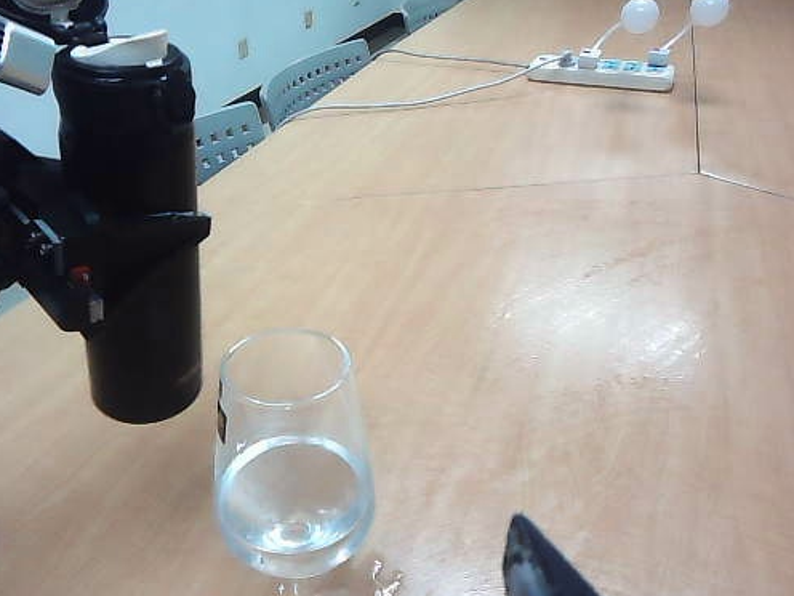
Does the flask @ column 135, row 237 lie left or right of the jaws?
left
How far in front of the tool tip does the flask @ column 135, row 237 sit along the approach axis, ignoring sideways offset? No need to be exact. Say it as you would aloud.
two hundred thirty-four millimetres
